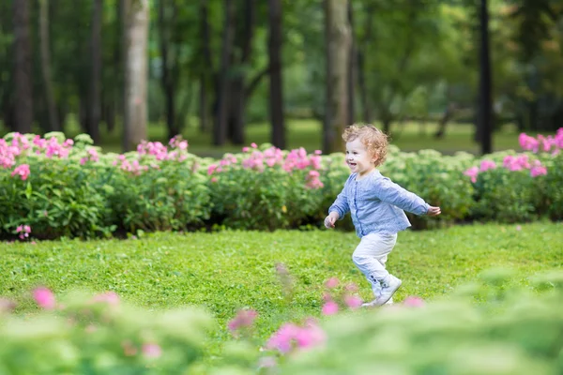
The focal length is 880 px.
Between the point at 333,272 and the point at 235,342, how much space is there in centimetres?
344

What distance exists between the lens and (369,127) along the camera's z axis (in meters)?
6.45

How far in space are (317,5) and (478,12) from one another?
8.48 meters

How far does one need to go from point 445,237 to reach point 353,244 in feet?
4.64

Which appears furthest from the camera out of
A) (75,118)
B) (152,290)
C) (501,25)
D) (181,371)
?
(75,118)

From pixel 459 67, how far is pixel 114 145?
55.9ft

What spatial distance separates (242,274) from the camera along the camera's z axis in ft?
26.0

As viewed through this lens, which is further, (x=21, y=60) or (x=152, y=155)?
(x=21, y=60)

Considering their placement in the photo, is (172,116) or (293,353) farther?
(172,116)

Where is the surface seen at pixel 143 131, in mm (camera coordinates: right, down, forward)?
(-2627, -1060, 16625)

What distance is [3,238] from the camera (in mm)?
9930

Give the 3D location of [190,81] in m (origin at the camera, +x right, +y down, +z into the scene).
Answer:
(-4.21, -4.95, 40.69)

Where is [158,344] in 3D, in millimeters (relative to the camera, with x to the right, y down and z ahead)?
(-472, 601, 3348)

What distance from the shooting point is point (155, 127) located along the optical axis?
5966 centimetres

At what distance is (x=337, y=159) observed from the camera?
12016mm

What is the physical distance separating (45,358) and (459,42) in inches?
1609

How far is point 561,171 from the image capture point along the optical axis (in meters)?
12.5

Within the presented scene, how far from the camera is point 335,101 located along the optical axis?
59.0ft

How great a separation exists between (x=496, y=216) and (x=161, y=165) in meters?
4.85

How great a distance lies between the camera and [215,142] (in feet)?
96.9

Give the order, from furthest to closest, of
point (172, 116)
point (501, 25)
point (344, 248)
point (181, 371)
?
point (501, 25) → point (172, 116) → point (344, 248) → point (181, 371)

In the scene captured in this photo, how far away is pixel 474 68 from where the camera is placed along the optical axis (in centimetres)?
3841

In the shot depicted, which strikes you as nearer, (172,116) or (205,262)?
(205,262)
